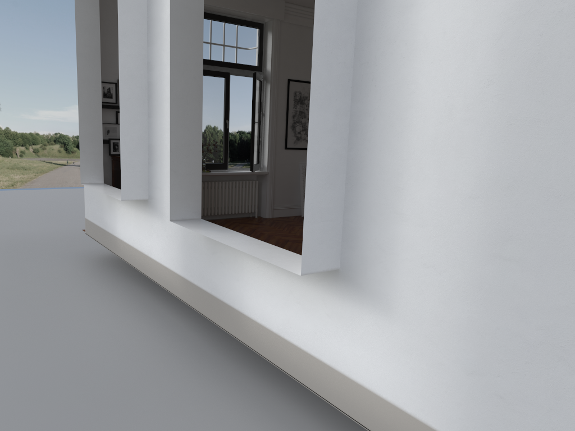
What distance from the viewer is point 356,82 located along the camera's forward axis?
2.79 m

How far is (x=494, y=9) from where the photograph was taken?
6.90 feet

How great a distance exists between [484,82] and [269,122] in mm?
7423

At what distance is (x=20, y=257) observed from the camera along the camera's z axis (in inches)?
300

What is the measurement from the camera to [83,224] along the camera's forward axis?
10356mm

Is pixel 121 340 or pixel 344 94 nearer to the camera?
pixel 344 94

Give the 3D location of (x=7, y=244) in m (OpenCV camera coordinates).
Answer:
(-4.73, 0.30, 8.40)

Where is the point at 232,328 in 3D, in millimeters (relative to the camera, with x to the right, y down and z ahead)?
(-463, 856, 4165)

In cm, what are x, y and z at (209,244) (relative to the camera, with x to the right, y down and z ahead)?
(-69, 16, 439)

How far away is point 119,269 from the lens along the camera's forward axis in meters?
7.27

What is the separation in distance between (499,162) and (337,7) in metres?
1.22

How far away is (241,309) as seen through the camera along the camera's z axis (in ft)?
13.2

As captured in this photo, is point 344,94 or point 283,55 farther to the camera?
point 283,55

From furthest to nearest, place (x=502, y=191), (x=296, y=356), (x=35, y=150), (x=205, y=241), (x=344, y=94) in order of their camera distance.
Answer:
(x=35, y=150)
(x=205, y=241)
(x=296, y=356)
(x=344, y=94)
(x=502, y=191)

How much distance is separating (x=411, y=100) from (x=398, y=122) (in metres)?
0.13

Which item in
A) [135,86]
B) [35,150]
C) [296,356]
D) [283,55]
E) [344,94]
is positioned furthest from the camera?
[35,150]

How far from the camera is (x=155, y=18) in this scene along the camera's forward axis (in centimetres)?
495

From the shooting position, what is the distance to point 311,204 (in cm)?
280

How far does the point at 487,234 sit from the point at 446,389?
0.81m

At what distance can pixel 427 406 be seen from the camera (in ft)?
8.39

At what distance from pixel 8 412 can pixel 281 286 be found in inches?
85.9

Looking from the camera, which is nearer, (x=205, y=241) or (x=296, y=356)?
(x=296, y=356)

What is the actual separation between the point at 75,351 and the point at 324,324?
106 inches
